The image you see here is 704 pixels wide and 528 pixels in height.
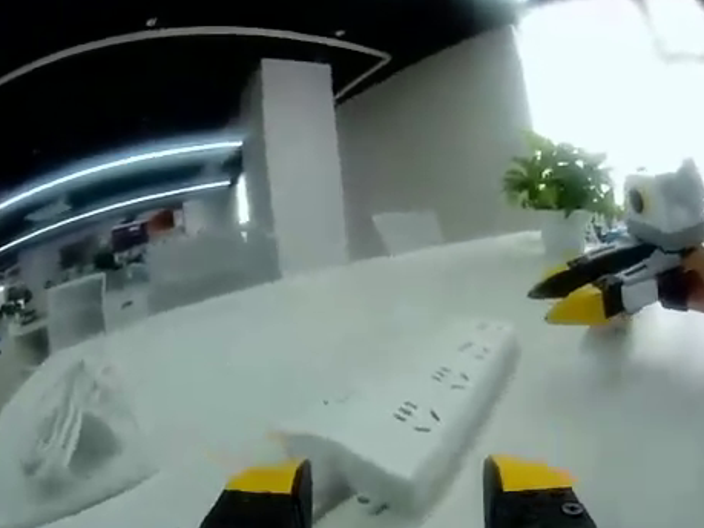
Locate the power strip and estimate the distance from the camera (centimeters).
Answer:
(407,418), 15.3 centimeters

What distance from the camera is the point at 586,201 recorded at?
0.680m

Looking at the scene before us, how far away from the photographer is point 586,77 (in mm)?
1513

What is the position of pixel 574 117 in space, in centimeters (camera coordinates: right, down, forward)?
(145.3, -108.5, 168.5)

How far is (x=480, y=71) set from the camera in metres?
2.151

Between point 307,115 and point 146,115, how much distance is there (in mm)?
1884

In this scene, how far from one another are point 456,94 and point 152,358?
2775 mm

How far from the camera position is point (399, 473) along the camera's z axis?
0.119 metres

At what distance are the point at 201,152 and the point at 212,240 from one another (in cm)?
377.2

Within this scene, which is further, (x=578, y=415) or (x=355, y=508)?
(x=578, y=415)

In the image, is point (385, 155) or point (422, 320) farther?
point (385, 155)

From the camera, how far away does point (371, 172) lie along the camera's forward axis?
3.355 m

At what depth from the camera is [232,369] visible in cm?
32.5

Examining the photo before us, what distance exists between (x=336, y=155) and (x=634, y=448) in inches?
116.65

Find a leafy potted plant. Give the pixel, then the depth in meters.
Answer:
(557, 188), 0.711 meters

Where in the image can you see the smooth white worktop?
(683, 464)

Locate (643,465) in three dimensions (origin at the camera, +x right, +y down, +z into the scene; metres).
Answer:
(0.151, 0.099, 0.092)

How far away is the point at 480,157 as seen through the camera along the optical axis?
2.353 metres

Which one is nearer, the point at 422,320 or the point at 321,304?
the point at 422,320

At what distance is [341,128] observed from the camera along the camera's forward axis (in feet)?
11.938
